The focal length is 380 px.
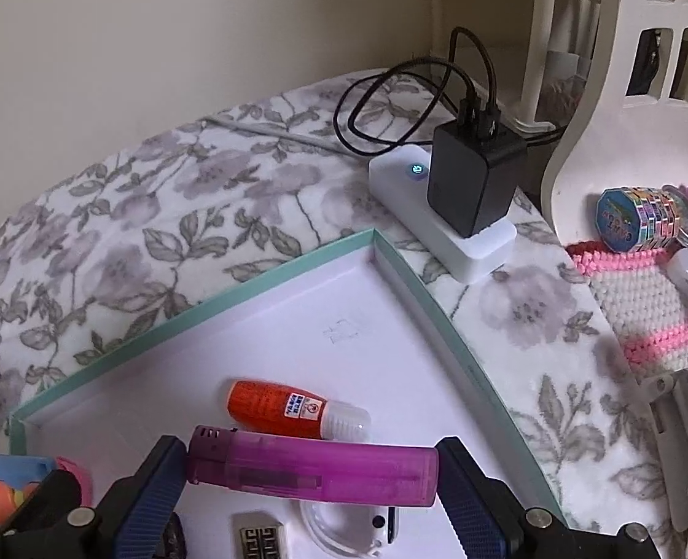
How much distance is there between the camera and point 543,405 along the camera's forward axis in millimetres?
195

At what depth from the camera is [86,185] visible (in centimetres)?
36.4

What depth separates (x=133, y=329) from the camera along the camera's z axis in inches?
9.61

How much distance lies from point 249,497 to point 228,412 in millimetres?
52

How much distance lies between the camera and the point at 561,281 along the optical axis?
0.798ft

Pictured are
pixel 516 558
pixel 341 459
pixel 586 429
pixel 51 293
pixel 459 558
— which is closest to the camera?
pixel 516 558

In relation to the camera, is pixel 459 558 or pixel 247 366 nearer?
pixel 459 558

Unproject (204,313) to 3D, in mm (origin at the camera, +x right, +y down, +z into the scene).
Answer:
(-85, 20, 219)

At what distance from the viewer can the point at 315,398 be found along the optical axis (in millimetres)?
190

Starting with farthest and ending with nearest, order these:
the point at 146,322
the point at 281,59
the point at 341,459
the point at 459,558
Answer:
the point at 281,59 > the point at 146,322 > the point at 459,558 > the point at 341,459

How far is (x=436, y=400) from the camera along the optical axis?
0.201 m

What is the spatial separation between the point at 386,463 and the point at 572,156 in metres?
0.255

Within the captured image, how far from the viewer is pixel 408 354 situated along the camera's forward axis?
218 mm

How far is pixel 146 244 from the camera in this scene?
0.290 metres

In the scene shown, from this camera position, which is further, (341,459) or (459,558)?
(459,558)

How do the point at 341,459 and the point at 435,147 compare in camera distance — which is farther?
the point at 435,147

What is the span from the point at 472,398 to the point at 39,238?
1.481ft

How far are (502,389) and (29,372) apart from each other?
360 mm

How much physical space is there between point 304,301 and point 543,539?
0.202m

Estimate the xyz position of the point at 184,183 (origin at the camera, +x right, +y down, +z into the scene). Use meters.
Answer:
(-0.148, -0.096, 0.331)

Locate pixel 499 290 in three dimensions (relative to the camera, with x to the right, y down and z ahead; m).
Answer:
(0.105, 0.005, 0.242)

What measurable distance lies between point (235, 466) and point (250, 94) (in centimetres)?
45.8

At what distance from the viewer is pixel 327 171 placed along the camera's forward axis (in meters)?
0.316
